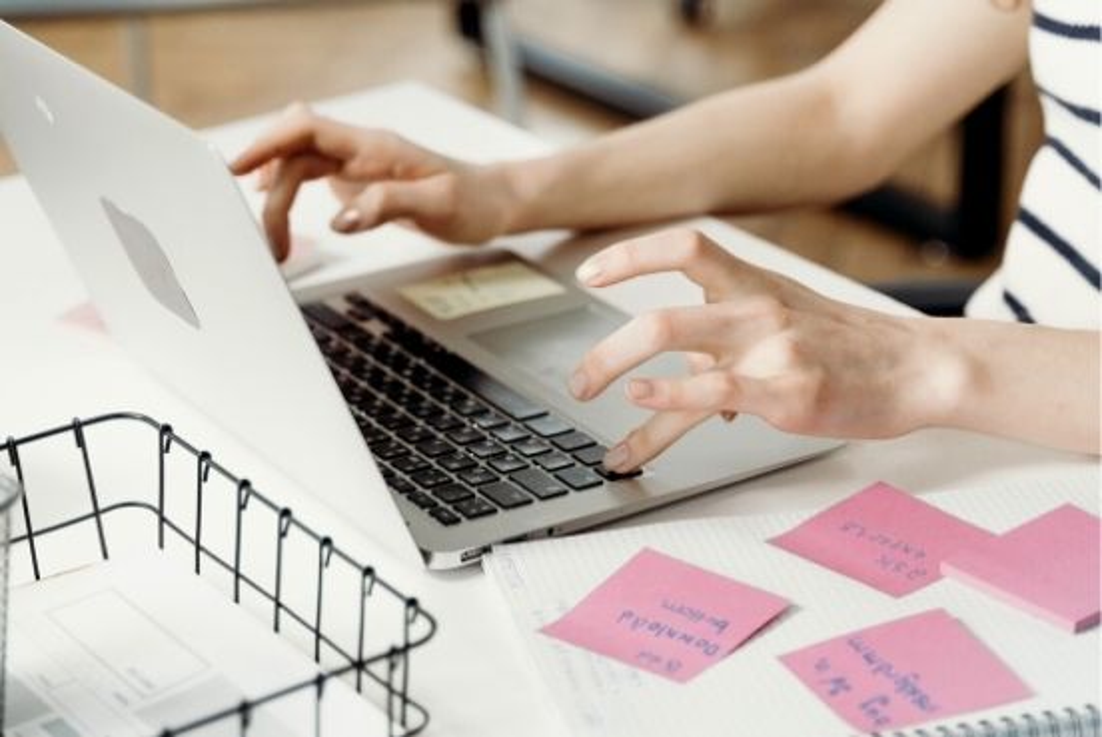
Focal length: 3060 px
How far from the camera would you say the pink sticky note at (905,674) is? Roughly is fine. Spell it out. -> Four feet
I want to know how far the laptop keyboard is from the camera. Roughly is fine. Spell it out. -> Five feet
